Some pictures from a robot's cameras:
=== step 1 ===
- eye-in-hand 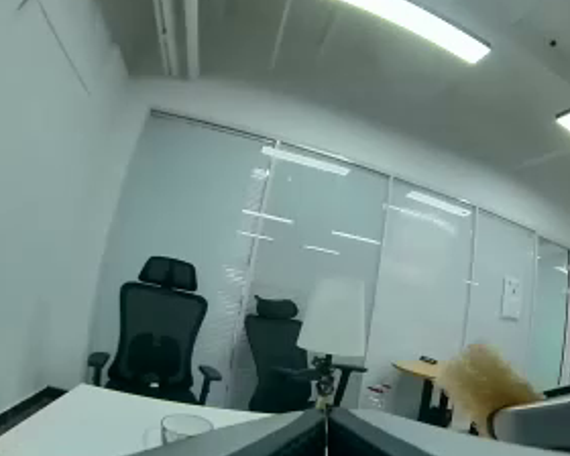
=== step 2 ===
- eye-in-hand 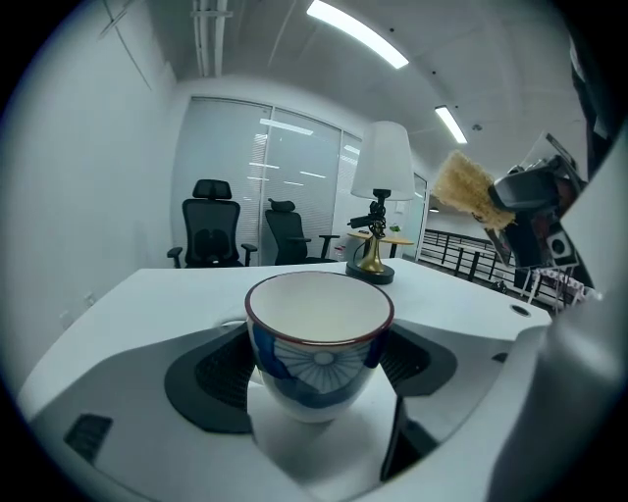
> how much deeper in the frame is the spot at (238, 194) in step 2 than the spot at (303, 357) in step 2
1.57 m
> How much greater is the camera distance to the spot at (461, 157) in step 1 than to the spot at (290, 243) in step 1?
0.56 m
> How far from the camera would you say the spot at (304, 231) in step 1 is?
2.52 m
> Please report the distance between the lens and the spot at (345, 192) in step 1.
2.66 m
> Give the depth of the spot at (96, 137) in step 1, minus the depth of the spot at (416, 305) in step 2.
1.90 m
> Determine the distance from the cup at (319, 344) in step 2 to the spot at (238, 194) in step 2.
1.96 m
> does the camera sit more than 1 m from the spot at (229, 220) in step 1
Yes
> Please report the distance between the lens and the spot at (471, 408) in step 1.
0.17 m
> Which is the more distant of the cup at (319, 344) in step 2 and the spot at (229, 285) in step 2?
The spot at (229, 285) in step 2
